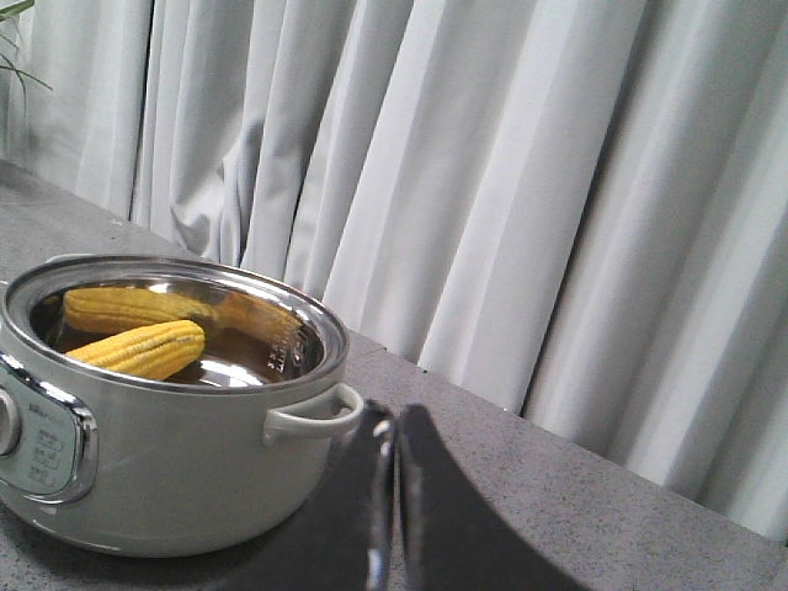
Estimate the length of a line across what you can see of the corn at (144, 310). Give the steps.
Physical size ~ 12.2 cm
Edge pixels: (64, 310), (212, 310)
Size in the image = 212 - 64 = 148 px
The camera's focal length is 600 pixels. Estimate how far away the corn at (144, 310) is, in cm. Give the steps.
Distance = focal length * physical size / size in the image = 600 * 12.2 / 148 = 49.5 cm
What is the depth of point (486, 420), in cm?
70.2
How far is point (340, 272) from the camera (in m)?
0.862
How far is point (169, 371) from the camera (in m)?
0.491
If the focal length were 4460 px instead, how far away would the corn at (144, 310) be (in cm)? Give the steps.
Distance = focal length * physical size / size in the image = 4460 * 12.2 / 148 = 367.6 cm
